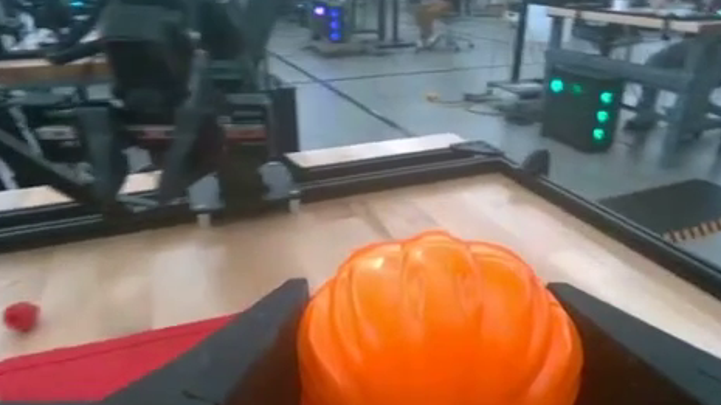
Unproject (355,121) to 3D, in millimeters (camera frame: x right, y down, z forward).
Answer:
(-31, -580, 3680)

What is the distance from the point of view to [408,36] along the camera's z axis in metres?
5.296

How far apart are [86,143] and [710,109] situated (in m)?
3.878

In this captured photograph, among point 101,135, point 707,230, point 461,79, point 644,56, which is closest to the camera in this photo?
point 101,135

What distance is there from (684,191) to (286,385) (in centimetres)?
327.5

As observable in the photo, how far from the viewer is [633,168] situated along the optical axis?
10.159 feet

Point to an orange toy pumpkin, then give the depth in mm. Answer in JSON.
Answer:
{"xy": [439, 365], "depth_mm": 76}

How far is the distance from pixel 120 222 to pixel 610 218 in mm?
549

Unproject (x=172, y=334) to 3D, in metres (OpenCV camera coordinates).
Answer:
(-0.151, 0.107, 0.402)

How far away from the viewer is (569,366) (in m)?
0.079

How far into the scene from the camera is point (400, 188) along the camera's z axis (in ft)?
2.224

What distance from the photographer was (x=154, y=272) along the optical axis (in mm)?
489

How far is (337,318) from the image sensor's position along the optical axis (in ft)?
0.276

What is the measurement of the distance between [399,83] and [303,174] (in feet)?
14.316

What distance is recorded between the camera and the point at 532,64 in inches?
176.37

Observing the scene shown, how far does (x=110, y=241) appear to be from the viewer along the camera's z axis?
542 mm

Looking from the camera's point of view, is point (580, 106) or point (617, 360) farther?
point (580, 106)

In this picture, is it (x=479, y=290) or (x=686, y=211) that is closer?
(x=479, y=290)
